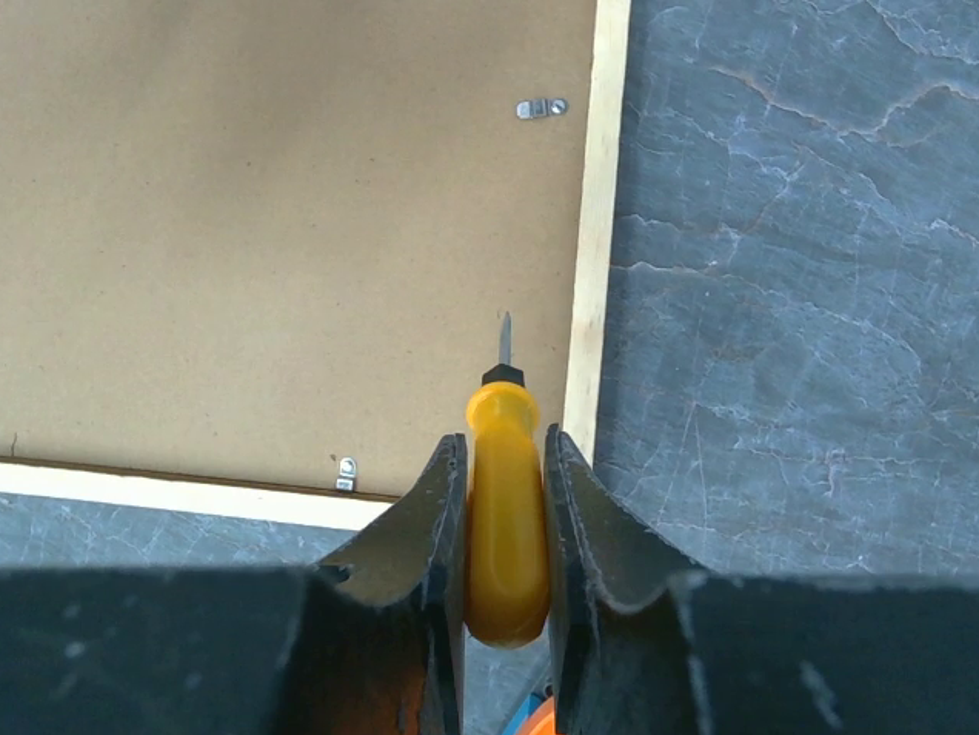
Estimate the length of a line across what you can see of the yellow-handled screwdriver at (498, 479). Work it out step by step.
Physical size ≈ 1.1 cm
Edge pixels: (471, 479), (541, 479)
Size in pixels = 541 - 471 = 70 px
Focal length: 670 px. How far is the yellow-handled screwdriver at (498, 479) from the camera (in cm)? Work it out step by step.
Depth = focal length · physical size / size in pixels = 670 · 1.1 / 70 = 10.5 cm
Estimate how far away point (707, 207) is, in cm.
30.8
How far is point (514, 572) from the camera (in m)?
0.075
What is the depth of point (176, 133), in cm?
32.0
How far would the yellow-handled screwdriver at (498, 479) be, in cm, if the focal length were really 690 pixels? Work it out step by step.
Depth = focal length · physical size / size in pixels = 690 · 1.1 / 70 = 10.8 cm
